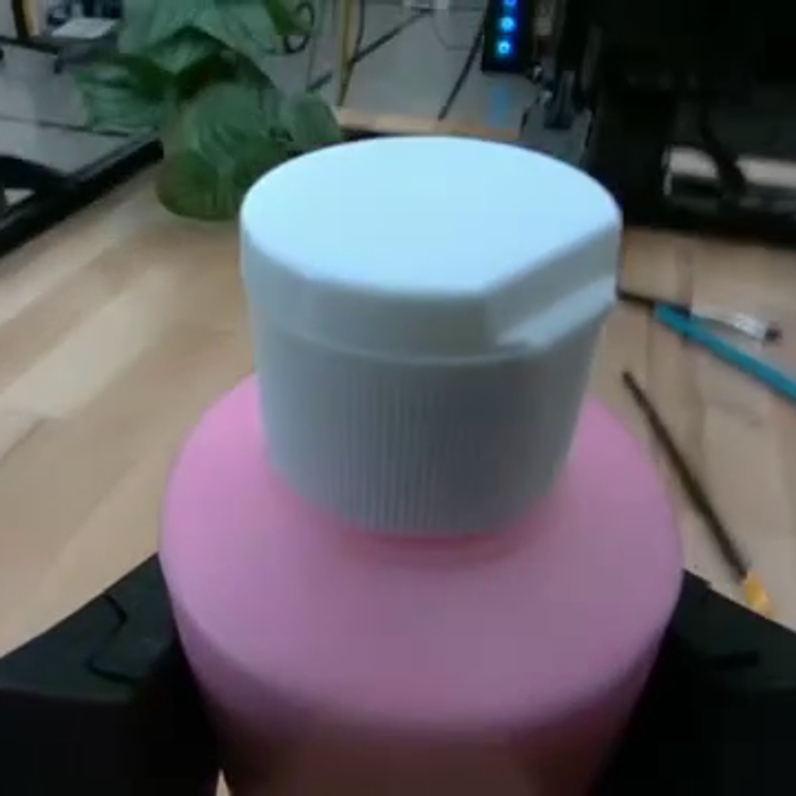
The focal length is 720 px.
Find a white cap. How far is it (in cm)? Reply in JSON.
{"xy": [427, 312], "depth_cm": 4.5}
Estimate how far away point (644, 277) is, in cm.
44.3
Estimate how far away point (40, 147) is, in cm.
308.5
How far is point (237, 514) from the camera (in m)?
0.064
